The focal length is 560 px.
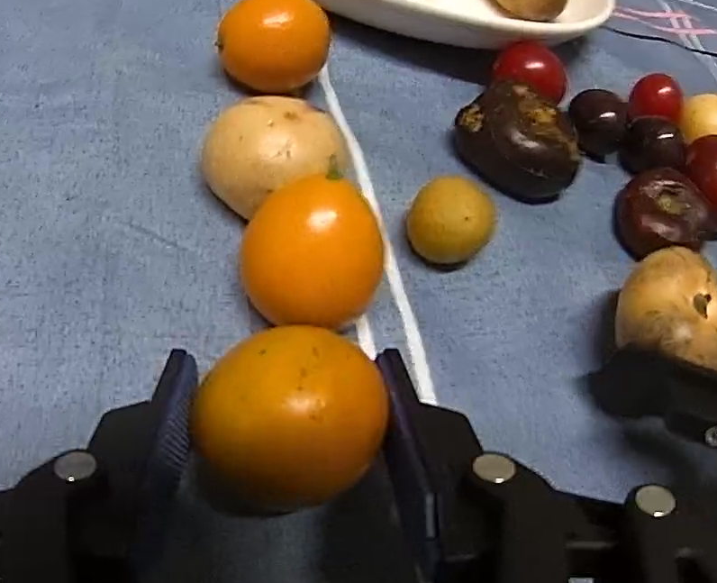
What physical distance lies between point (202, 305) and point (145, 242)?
0.081 feet

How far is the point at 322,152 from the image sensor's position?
14.4 cm

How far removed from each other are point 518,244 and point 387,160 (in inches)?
2.07

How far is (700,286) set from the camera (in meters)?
0.140

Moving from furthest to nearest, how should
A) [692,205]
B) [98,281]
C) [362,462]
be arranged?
[692,205]
[98,281]
[362,462]

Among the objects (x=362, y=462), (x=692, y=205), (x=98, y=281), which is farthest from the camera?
(x=692, y=205)

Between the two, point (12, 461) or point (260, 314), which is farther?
point (260, 314)

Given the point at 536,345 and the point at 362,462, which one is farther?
the point at 536,345

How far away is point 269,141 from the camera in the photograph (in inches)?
5.53

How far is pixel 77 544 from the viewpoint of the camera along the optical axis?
0.062 meters

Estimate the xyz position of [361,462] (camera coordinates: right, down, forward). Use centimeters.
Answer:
(0.1, 3.2, 10.0)

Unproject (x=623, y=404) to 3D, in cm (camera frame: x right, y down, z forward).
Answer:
(7.6, 3.3, 14.3)

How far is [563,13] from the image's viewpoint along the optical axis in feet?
0.847

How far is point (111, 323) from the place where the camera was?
128 mm

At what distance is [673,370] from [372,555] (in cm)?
8.7

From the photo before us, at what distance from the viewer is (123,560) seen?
0.063 meters

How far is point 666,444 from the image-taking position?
155mm

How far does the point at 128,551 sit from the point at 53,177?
122mm

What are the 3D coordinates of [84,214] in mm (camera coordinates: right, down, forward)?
(-77, -21, 142)

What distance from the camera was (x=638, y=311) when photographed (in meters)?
0.143

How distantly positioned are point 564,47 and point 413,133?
131 millimetres

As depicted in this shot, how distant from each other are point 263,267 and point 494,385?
7.3cm

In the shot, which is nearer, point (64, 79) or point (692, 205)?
point (64, 79)
